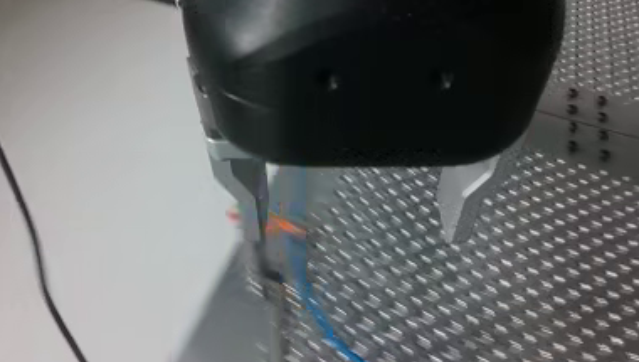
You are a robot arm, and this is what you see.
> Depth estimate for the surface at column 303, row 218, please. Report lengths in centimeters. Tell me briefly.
It's roughly 41.9 centimeters from the lens.
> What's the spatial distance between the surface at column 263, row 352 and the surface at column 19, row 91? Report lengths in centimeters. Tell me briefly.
Looks like 41.2 centimeters.
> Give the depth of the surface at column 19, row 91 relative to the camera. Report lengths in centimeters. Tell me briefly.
Somewhere near 55.3 centimeters.
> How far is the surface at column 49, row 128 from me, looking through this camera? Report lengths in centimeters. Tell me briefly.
The surface at column 49, row 128 sits about 51.1 centimeters away.
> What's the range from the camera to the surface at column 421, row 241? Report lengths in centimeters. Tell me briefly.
The surface at column 421, row 241 sits about 41.0 centimeters away.
